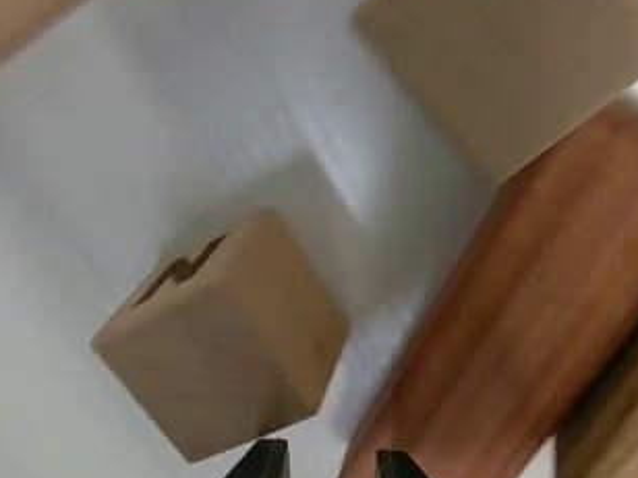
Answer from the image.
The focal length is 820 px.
**Question:** What is the direct line distance between the spot at pixel (539, 474) and the spot at pixel (56, 199)? Use cm.
**Answer:** 11.3 cm

**Question:** What is the direct line distance between the spot at pixel (355, 135) and the spot at pixel (38, 348)? Use cm.
**Answer:** 8.9 cm

**Question:** What is the direct line distance between the spot at pixel (56, 241) and the spot at pixel (21, 437)? Use cm.
**Answer:** 5.8 cm

**Question:** How far off is the spot at pixel (56, 199) from whoever took this picture? Use cm.
**Answer:** 16.4 cm

